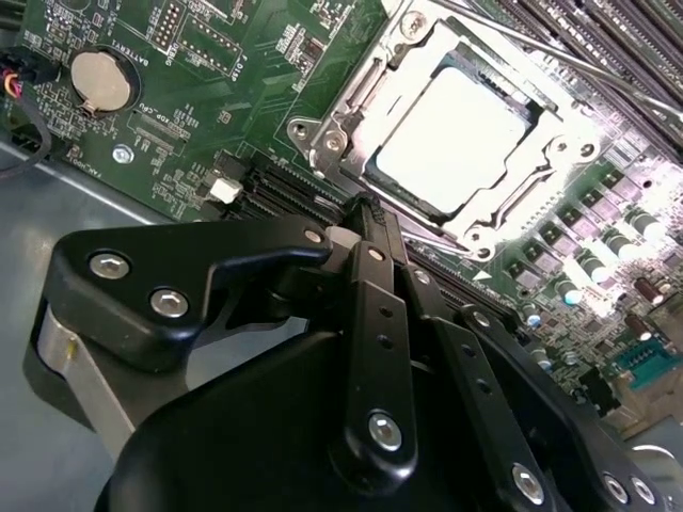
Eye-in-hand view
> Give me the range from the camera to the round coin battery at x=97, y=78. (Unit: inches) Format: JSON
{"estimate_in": 5.7}
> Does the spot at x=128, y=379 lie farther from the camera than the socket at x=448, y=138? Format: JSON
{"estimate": false}
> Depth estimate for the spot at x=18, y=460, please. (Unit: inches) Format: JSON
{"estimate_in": 9.1}
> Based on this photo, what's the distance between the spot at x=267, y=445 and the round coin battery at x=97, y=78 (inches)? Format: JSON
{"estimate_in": 5.5}
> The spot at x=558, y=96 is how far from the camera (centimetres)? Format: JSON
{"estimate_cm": 15.0}
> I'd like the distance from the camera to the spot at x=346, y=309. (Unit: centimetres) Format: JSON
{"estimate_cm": 9.6}
